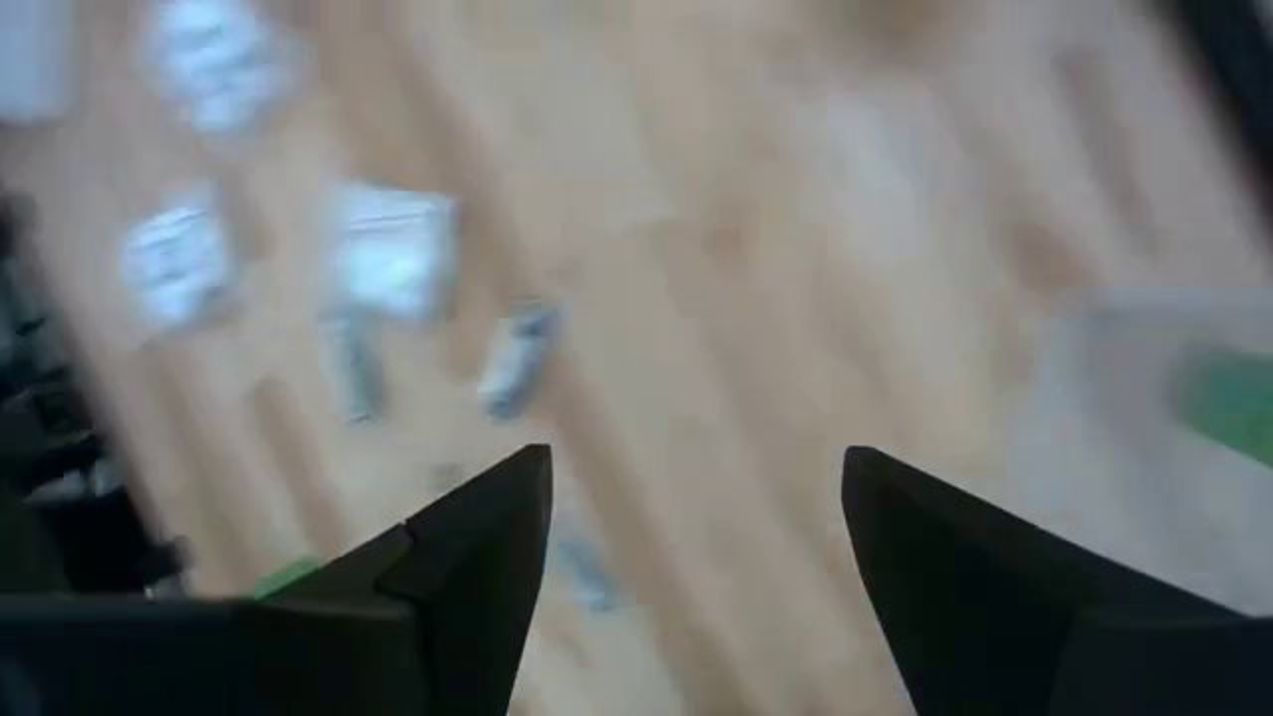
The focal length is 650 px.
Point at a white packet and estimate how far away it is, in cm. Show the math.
Location: (180, 265)
Edge pixels: (155, 215), (213, 308)
Size in pixels = sqrt((213 - 155)^2 + (308 - 215)^2) = 110 px
True size: about 7.5 cm
Depth = focal length * true size / size in pixels = 650 * 7.5 / 110 = 44.3 cm
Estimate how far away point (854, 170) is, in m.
0.320
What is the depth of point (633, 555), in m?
0.385
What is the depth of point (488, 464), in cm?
41.1
